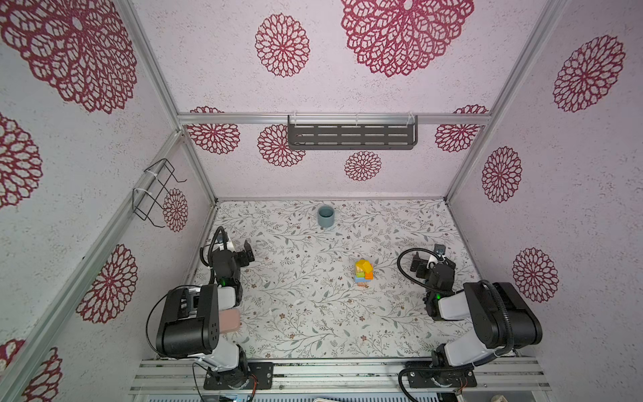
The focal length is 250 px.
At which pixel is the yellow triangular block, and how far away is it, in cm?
(364, 266), 88.3 cm
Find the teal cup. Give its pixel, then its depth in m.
(326, 214), 1.116 m
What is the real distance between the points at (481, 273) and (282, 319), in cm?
83.0
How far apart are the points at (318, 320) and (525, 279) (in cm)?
70.5
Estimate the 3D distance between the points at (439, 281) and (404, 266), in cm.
27.6
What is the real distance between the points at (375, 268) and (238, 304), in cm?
53.3
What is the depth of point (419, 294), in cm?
92.3
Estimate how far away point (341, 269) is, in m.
0.994
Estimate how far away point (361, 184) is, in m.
1.236
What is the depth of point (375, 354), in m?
0.799
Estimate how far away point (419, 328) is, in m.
0.850
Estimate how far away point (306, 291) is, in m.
0.934
